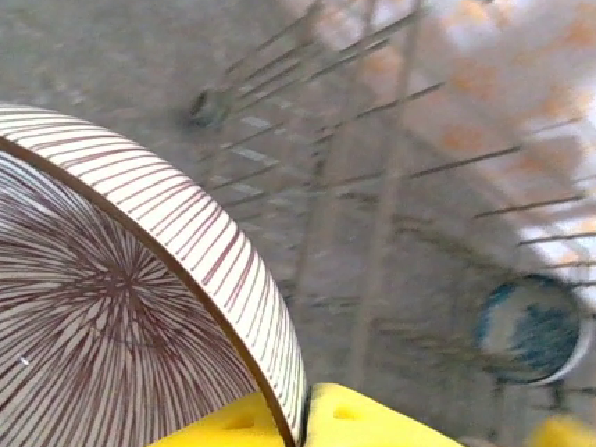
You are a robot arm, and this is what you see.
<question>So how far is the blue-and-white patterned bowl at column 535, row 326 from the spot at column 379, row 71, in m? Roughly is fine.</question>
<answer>0.32</answer>
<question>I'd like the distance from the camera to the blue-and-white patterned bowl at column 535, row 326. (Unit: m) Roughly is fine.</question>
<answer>0.59</answer>
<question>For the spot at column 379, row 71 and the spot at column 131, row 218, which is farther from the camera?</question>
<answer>spot at column 379, row 71</answer>
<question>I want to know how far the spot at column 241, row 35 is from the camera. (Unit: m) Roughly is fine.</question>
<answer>0.50</answer>
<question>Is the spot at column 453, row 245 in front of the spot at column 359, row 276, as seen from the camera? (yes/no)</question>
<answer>no</answer>
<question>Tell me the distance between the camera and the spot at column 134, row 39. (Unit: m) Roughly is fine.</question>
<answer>0.44</answer>
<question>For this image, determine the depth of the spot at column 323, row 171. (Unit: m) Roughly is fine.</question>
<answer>0.54</answer>
